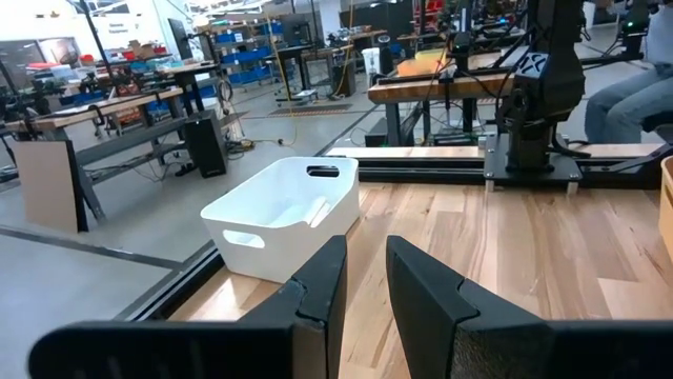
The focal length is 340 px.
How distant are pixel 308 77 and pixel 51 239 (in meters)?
4.247

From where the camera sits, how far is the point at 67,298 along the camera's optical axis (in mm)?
1900

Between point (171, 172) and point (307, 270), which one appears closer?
point (307, 270)

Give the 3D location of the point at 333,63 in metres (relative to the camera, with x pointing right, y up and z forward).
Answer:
(-0.077, 2.100, 5.560)

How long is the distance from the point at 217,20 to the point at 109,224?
138.33 inches

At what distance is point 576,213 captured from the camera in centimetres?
42.7

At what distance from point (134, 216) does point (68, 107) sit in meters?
1.175

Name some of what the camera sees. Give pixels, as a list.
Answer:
- seated person (631, 100)

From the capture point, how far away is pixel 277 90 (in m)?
5.854

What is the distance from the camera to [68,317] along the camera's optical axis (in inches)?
68.71

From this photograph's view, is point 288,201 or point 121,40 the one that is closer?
point 288,201

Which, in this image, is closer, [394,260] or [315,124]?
[394,260]

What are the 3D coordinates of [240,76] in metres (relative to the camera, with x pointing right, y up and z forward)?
(-1.620, 1.910, 5.601)

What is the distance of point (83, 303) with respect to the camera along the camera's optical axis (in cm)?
183.6

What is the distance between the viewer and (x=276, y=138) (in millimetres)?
4189

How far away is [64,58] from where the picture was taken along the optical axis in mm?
4086

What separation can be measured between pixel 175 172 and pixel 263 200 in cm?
350.4

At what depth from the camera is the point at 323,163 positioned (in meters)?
0.531
